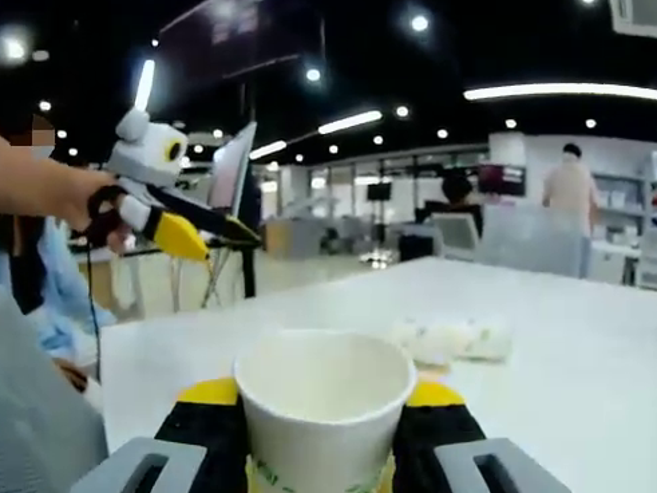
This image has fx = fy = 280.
**Question:** Report the point-to-point distance between the spot at (416, 221) and the spot at (511, 425). (in m) Return JSON.
**Answer:** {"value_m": 5.10}

**Question:** The spot at (299, 170) closer than the spot at (197, 94)? Return JSON.
**Answer:** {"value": false}

**Question:** Could you check if the spot at (444, 160) is closer to the camera than 3 m? Return JSON.
**Answer:** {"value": false}

**Question:** How much more remote from the camera is the spot at (416, 221) than the spot at (495, 401)? (in m) Return JSON.
**Answer:** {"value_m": 4.80}

